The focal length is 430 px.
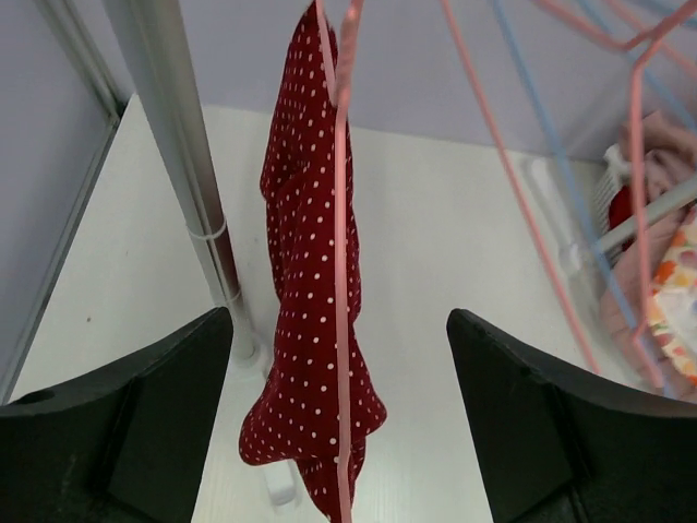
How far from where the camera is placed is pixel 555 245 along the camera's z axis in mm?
669

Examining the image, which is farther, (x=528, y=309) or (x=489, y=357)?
(x=528, y=309)

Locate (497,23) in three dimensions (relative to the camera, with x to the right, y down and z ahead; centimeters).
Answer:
(18.6, -29.7, 52.7)

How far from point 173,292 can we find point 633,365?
0.618m

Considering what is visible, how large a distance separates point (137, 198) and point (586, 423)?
2.199ft

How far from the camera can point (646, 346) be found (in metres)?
0.534

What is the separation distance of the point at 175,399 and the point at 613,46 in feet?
2.128

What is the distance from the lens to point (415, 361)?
0.573 metres

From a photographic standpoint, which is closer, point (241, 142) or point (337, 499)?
point (337, 499)

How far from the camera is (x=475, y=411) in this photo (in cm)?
12.5

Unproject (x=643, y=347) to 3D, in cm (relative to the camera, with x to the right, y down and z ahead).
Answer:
(37.6, 11.0, 53.6)

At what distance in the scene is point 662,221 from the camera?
526 mm

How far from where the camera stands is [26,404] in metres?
0.068

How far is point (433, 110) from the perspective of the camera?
2.216ft

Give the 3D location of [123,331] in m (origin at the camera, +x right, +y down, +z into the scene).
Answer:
(-0.291, 0.090, 0.547)

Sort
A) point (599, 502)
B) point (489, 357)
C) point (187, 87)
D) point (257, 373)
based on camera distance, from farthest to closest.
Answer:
point (257, 373) → point (187, 87) → point (489, 357) → point (599, 502)

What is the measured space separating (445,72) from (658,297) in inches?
16.04

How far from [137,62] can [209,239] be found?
0.116 m

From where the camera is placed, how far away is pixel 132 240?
23.57 inches

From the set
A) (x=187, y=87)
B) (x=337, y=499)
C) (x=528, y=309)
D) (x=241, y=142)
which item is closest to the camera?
(x=187, y=87)

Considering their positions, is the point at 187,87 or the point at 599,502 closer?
the point at 599,502

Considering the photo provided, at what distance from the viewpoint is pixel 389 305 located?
602 millimetres

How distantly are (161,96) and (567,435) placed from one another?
0.147 m
